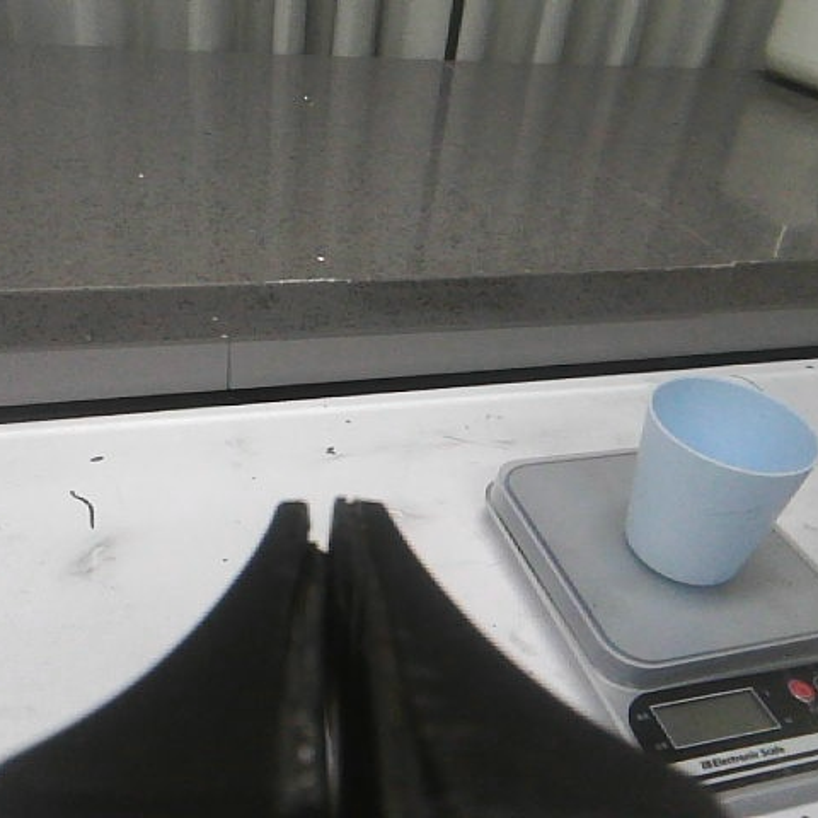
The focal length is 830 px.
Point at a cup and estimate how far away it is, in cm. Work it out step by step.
Location: (702, 484)
Opposite edges: (661, 573), (753, 389)
Size in pixels = √((753 − 661)² + (573 − 389)²) = 206 px
Actual size ≈ 10.2 cm
Distance = focal length × actual size / size in pixels = 830 × 10.2 / 206 = 41.1 cm
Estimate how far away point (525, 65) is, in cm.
114.4
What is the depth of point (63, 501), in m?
0.485
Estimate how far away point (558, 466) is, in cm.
48.9
